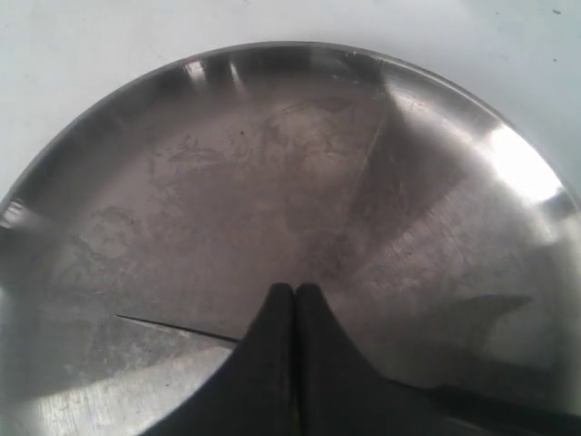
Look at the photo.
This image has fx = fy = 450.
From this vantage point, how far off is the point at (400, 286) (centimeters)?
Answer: Around 18.6 cm
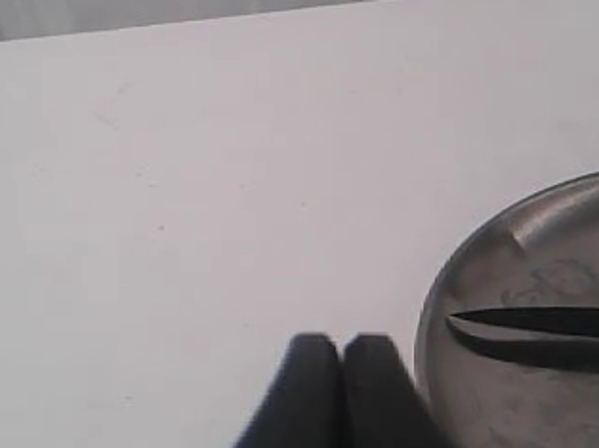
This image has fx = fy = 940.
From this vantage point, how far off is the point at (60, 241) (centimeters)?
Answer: Around 43.3 cm
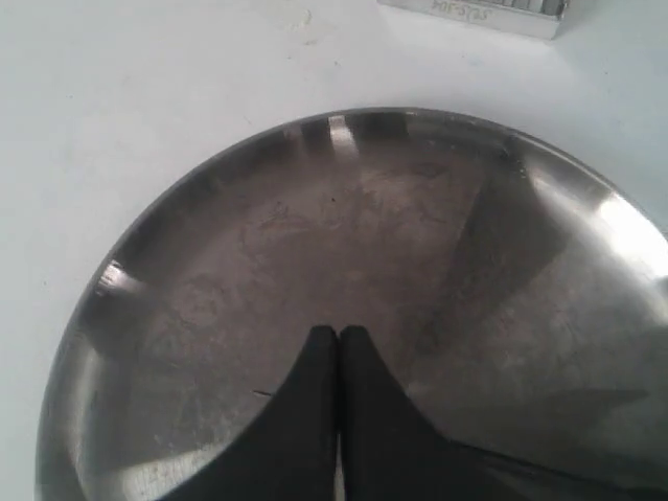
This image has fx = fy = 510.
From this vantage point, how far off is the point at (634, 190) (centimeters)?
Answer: Around 22.4 cm
